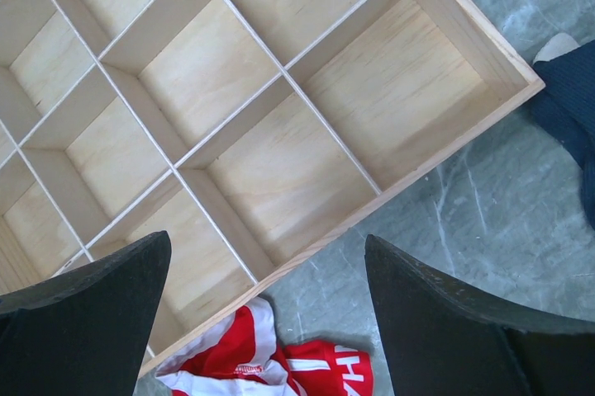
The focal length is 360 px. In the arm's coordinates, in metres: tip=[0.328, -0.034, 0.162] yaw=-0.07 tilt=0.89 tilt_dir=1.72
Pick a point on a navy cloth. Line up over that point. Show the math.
Navy cloth: pixel (582, 106)
Going straight down, the gripper lands at: (320, 218)
Offset right in the image ≈ 0.158 m
Offset up in the image ≈ 0.072 m
Image right, in the arm's axes = (cos(yaw), sin(yaw)) = (cos(-0.07), sin(-0.07)) = (0.998, -0.070)
Image up, in the arm's axes = (-sin(yaw), cos(yaw)) = (0.070, 0.998)
Move = offset right × image right + offset up × image up = 0.158 × (0.998, -0.070) + 0.072 × (0.070, 0.998) = (0.163, 0.061) m
Target = tip + move = (0.328, -0.034) + (0.163, 0.061) = (0.491, 0.027) m
Length of the move = √(0.163² + 0.061²) = 0.174 m
Lined up before moving (within 0.02 m)? 0.174 ≥ 0.02, so no
